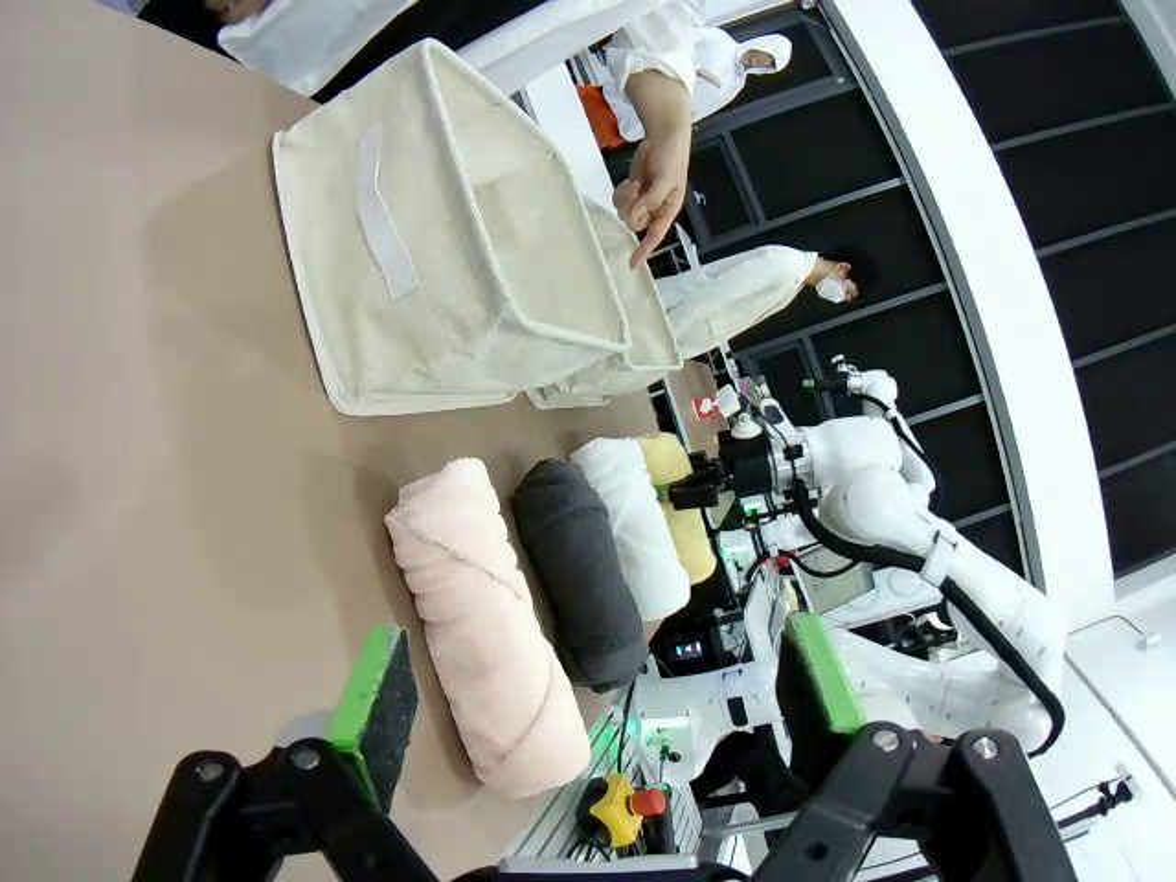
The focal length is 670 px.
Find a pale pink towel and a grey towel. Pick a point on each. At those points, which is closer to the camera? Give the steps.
Pale pink towel: at (504, 680), depth ≈ 37.9 cm
Grey towel: at (561, 515), depth ≈ 55.2 cm
Compare the depths: 37.9 < 55.2
Closer: pale pink towel
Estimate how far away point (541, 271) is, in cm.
63.5
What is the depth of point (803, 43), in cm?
405.6
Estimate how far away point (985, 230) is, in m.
3.685
